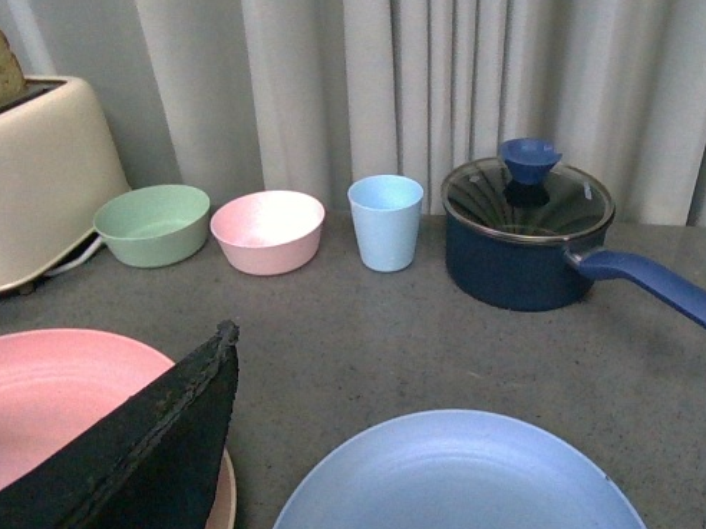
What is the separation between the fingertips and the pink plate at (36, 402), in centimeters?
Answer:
43.4
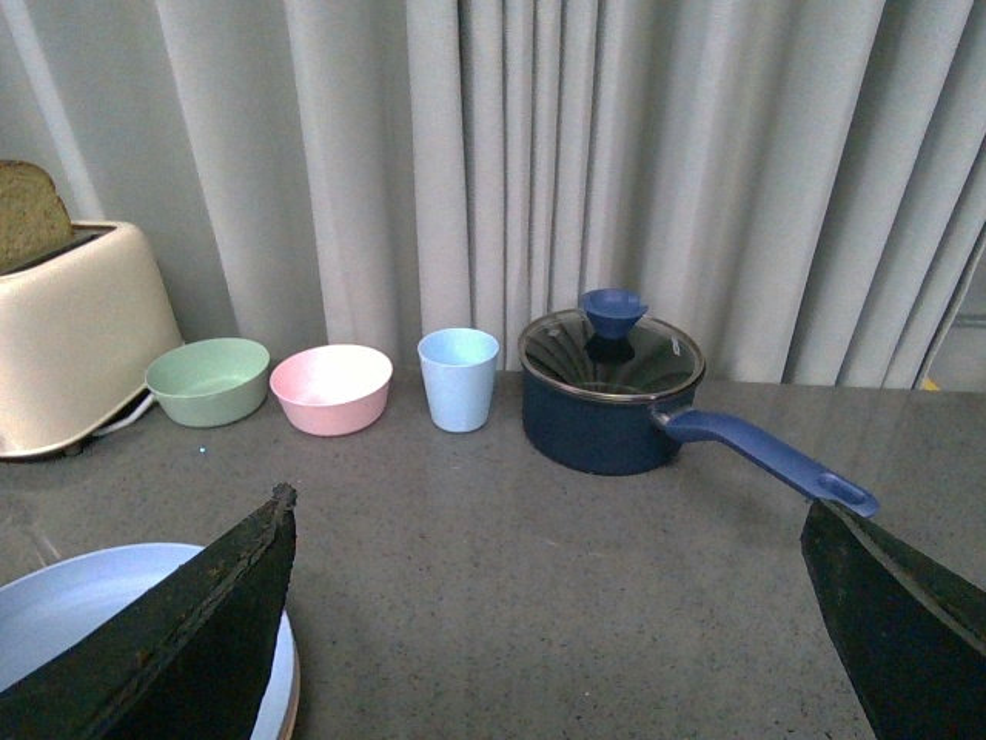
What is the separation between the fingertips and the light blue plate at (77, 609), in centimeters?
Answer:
41.1
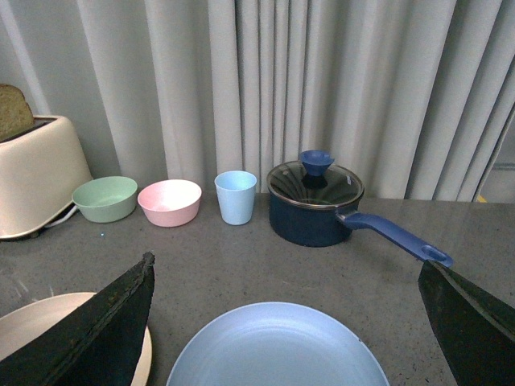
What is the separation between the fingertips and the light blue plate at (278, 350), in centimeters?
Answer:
30.9
